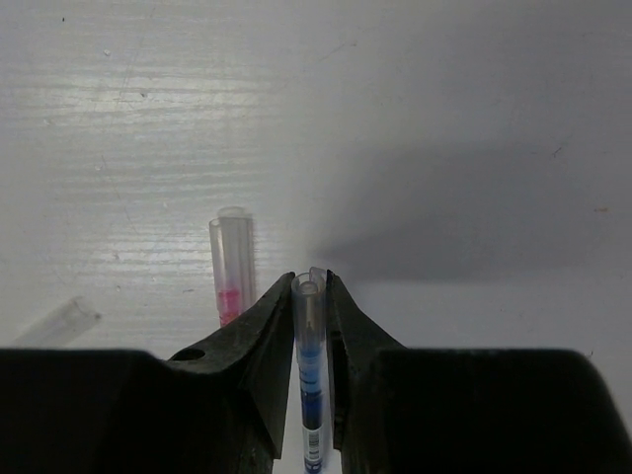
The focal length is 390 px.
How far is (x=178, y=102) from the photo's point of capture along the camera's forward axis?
0.467 feet

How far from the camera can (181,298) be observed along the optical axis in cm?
17.3

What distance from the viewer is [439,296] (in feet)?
0.550

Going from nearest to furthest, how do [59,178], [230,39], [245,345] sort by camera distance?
1. [245,345]
2. [230,39]
3. [59,178]

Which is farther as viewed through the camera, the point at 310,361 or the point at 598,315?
the point at 598,315

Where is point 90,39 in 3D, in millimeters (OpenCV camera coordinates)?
(-83, -69, 136)

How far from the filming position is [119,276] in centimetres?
17.0

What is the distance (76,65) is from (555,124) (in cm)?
17.6

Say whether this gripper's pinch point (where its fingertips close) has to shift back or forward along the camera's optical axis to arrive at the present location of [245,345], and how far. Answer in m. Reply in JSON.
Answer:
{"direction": "back", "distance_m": 0.068}

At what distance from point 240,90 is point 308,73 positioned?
25mm

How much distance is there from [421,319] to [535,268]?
0.172 feet

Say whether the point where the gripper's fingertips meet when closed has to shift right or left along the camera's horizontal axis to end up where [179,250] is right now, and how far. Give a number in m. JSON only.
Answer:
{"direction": "left", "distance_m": 0.056}

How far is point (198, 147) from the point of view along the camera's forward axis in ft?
0.487

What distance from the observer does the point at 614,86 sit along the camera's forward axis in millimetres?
135

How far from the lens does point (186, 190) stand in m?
0.155

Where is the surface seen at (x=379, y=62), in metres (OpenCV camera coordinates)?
(0.019, -0.060, 0.135)

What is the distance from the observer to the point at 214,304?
0.570 feet

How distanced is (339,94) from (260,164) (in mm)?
39

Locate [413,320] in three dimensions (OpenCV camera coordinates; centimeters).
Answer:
(4.0, 3.8, 17.2)

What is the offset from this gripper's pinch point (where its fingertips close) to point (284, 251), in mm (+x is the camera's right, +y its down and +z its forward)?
(-11, -12, 13)

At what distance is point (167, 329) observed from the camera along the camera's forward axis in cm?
17.9

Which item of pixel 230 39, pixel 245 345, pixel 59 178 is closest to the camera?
pixel 245 345

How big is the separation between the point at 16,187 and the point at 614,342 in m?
0.266

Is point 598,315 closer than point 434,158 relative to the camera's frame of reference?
No

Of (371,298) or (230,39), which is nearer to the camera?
(230,39)

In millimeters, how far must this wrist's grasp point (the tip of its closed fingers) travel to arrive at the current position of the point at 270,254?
25
